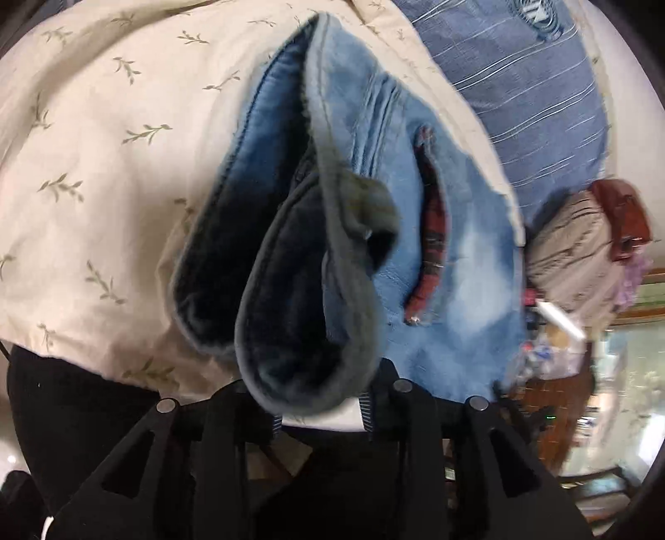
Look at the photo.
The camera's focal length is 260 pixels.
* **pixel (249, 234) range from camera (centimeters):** 10.7
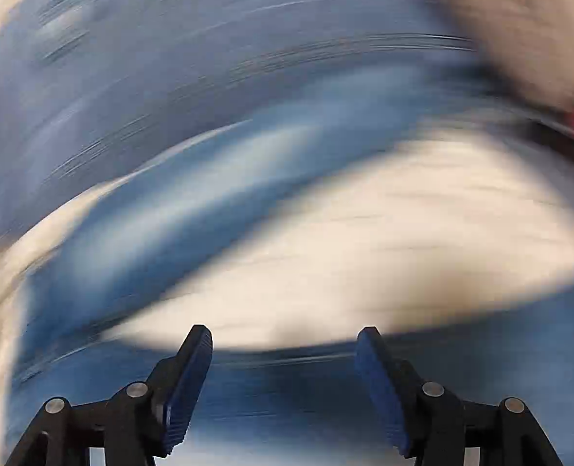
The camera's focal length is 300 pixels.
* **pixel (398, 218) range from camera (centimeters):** 21.2
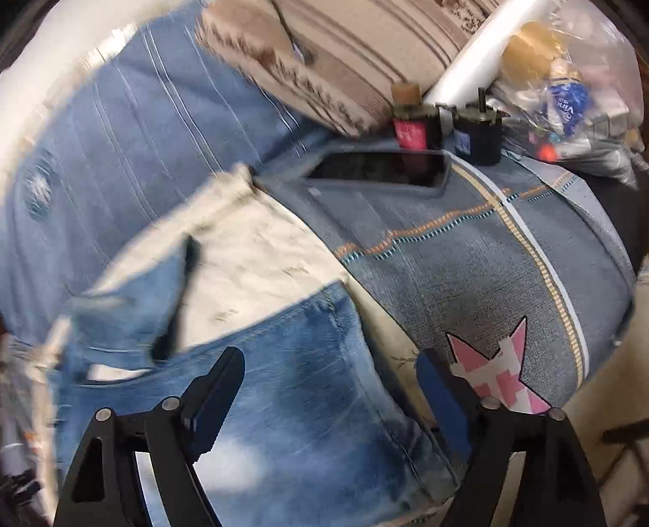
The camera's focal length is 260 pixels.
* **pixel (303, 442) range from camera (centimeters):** 12.5
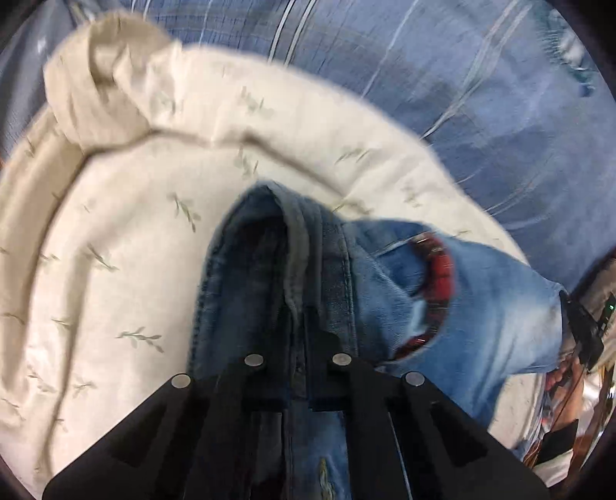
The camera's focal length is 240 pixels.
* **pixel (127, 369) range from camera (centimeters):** 8.5
